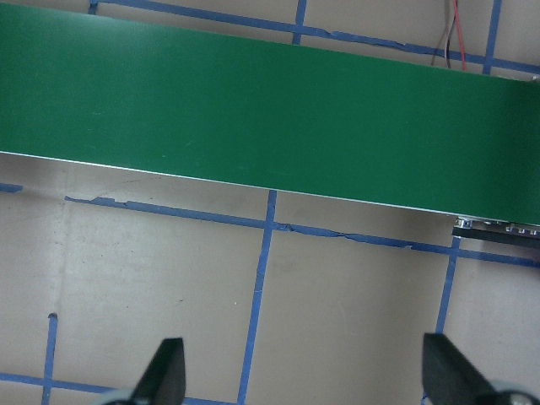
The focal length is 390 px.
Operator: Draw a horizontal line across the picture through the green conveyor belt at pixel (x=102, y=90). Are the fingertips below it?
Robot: Yes
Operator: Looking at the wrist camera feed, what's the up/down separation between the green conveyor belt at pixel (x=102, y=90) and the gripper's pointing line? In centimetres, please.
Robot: 14.5 cm up
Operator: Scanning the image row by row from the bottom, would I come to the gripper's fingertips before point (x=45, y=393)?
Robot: No
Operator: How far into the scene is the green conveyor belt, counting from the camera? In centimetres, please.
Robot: 40.2 cm
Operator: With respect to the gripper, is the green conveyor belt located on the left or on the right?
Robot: Left
